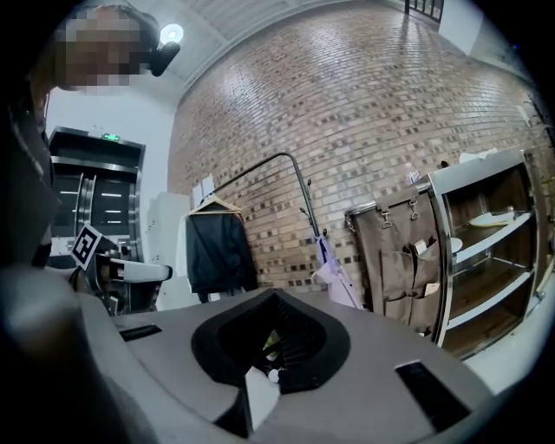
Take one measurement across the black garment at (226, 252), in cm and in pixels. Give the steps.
Physical span ≈ 48.2 cm
Edges: (187, 254), (249, 251)
Span in pixels = √((249 - 187)² + (254 - 251)²) = 62 px
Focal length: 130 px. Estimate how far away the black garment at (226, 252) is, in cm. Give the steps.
Depth = focal length × physical span / span in pixels = 130 × 48.2 / 62 = 101.1 cm
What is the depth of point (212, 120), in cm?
153.1
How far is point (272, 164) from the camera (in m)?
1.065
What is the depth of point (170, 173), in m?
2.126
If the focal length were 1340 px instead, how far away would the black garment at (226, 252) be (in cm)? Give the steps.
Depth = focal length × physical span / span in pixels = 1340 × 48.2 / 62 = 1041.7 cm
